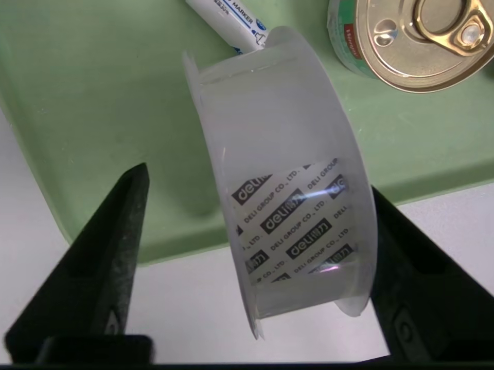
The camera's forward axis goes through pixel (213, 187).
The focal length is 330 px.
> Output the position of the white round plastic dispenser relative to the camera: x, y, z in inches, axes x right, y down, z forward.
(0.8, 0.0, 3.2)
